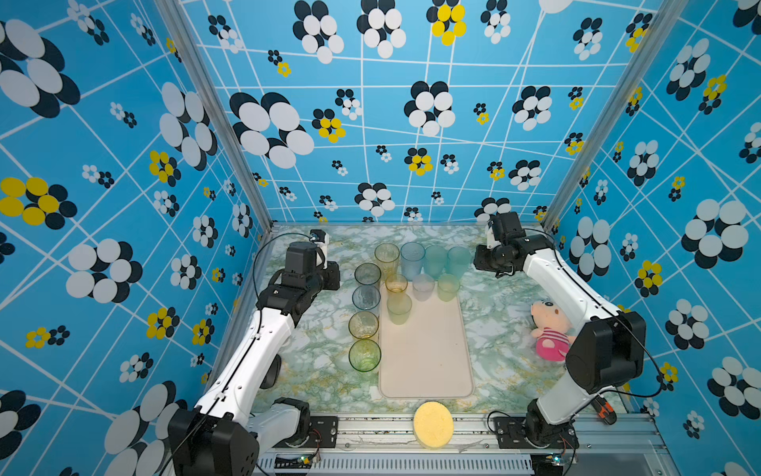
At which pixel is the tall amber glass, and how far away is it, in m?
(387, 261), 0.933 m
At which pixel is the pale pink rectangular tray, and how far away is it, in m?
(419, 361), 0.858 m
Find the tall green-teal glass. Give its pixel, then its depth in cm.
(455, 264), 99.0 cm
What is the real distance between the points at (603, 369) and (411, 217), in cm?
89.3
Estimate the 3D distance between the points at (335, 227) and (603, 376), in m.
0.989
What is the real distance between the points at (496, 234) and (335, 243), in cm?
66.0
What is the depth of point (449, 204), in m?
1.213
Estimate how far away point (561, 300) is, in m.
0.533
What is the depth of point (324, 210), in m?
1.221
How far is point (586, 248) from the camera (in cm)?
103.4
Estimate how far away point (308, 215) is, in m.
1.244
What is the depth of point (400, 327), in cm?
95.0
